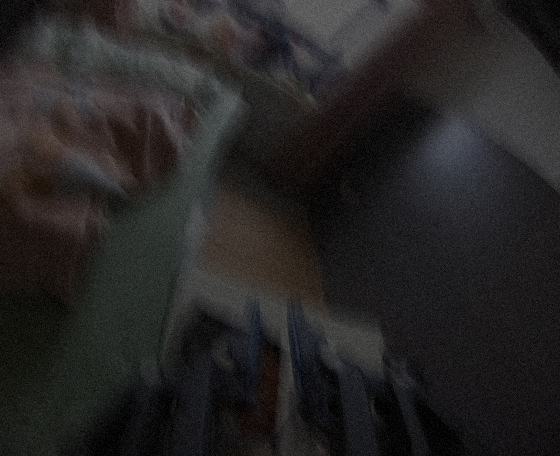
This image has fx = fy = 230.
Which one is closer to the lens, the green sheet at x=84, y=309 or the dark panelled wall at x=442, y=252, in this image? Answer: green sheet
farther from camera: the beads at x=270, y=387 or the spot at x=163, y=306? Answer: spot at x=163, y=306
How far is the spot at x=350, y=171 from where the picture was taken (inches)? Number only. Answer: 59.0
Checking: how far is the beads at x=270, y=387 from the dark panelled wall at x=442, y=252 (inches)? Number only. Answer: 33.1
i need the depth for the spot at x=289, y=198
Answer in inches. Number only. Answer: 66.6
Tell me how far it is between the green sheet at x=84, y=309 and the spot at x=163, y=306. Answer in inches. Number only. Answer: 3.7
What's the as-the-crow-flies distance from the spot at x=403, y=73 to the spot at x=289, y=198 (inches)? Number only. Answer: 50.7
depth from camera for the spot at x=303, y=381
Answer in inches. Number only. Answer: 2.7
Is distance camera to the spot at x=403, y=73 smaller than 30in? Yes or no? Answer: no
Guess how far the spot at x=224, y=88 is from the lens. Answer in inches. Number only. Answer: 44.5
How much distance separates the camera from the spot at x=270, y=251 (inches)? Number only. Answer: 45.8
